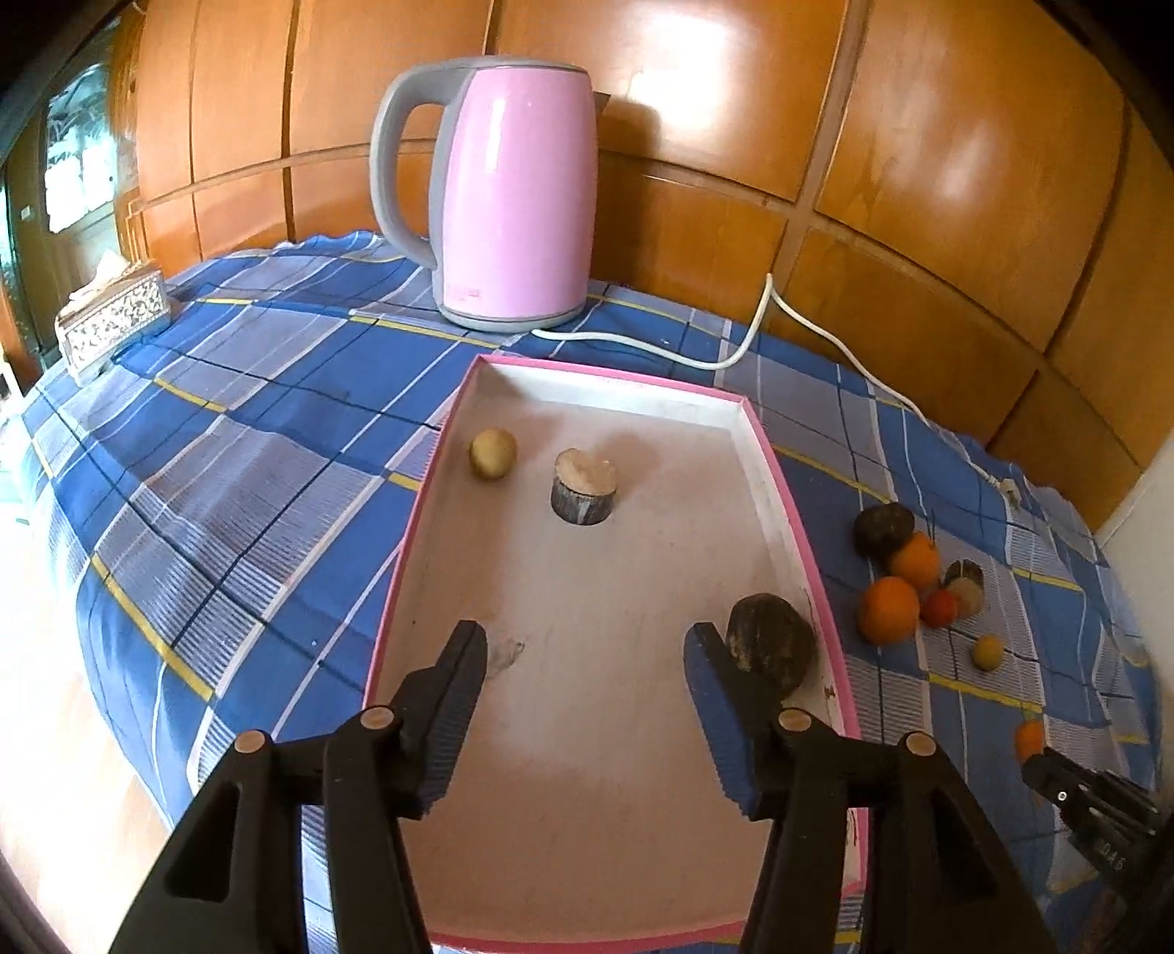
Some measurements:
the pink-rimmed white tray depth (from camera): 24.5 centimetres.
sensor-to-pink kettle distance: 27.3 centimetres.
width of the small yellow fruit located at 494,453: 2.5 centimetres.
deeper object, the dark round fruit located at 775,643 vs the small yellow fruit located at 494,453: The small yellow fruit.
